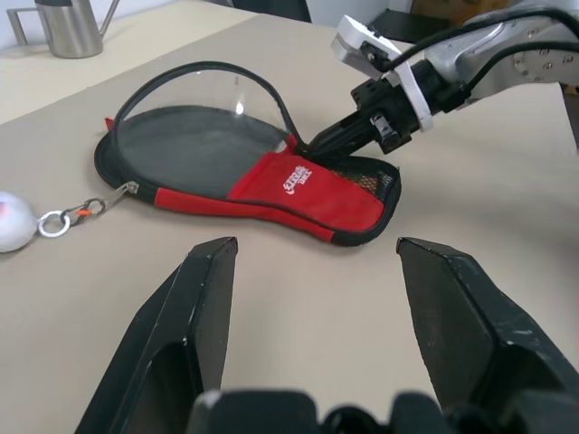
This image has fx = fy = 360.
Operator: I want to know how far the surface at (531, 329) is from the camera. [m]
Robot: Approx. 0.060 metres
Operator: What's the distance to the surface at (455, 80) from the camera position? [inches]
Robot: Approx. 11.1 inches
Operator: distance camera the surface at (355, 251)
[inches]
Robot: Approx. 11.2 inches
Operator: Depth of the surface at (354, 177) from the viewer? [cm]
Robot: Approx. 32.4 centimetres
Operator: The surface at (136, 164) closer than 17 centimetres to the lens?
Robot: No
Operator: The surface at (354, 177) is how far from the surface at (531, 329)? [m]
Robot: Approx. 0.271 metres
